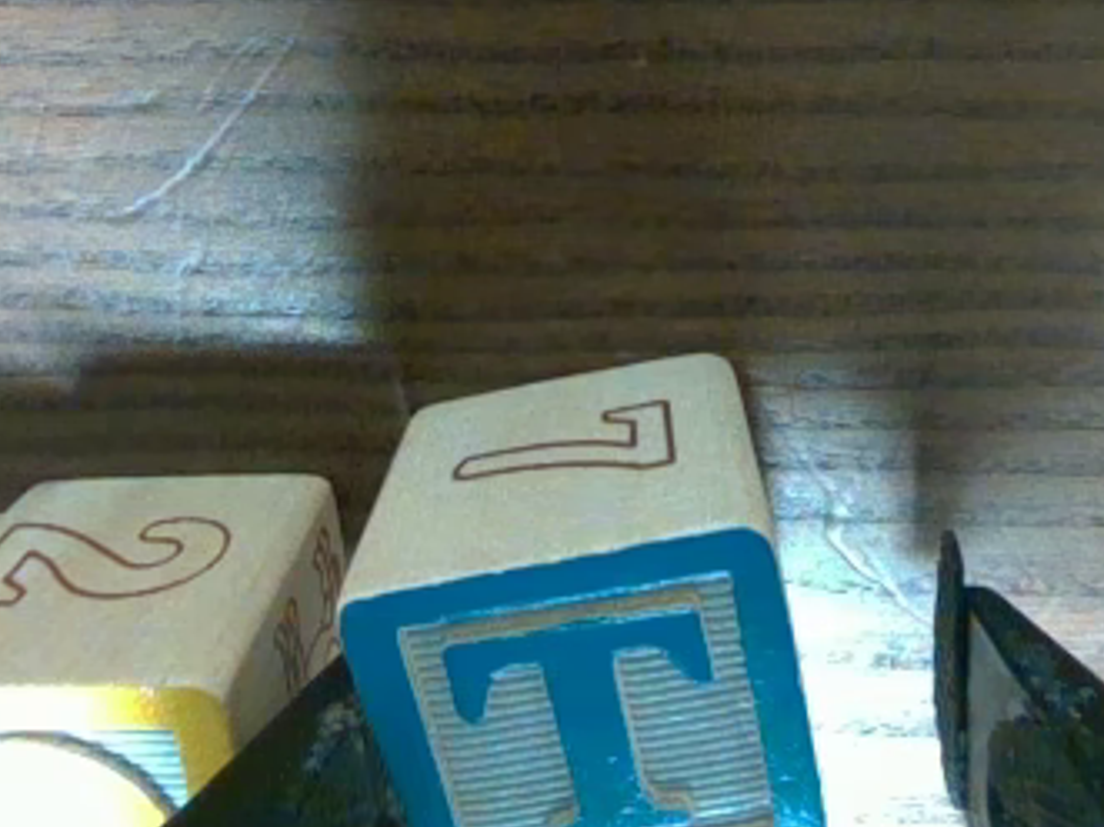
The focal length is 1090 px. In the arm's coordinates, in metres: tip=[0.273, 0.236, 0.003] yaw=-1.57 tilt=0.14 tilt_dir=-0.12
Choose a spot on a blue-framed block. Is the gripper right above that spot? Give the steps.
Blue-framed block: pixel (582, 681)
Going straight down, the gripper lands at: (654, 709)
Error right in the picture ≈ -0.006 m
Error up in the picture ≈ 0.013 m
Picture right, in the arm's axes = (cos(yaw), sin(yaw)) = (cos(-1.57), sin(-1.57)) = (0.001, -1.000)
Picture up, in the arm's axes = (-sin(yaw), cos(yaw)) = (1.000, 0.001)
Move = error right × picture right + error up × picture up = -0.006 × (0.001, -1.000) + 0.013 × (1.000, 0.001) = (0.013, 0.006) m
New position = tip + move = (0.273, 0.236) + (0.013, 0.006) = (0.286, 0.242) m
Distance to move = √(0.013² + 0.006²) = 0.014 m
Lined up (within 0.02 m)? 0.014 < 0.02, so yes
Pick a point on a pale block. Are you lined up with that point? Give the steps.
Pale block: pixel (121, 635)
Going straight down, the gripper lands at: (654, 709)
Error right in the picture ≈ -0.040 m
Error up in the picture ≈ 0.014 m
Picture right, in the arm's axes = (cos(yaw), sin(yaw)) = (cos(-1.57), sin(-1.57)) = (0.001, -1.000)
Picture up, in the arm's axes = (-sin(yaw), cos(yaw)) = (1.000, 0.001)
Move = error right × picture right + error up × picture up = -0.040 × (0.001, -1.000) + 0.014 × (1.000, 0.001) = (0.014, 0.040) m
New position = tip + move = (0.273, 0.236) + (0.014, 0.040) = (0.287, 0.276) m
Distance to move = √(0.014² + 0.040²) = 0.042 m
Lined up (within 0.02 m)? 0.042 ≥ 0.02, so no
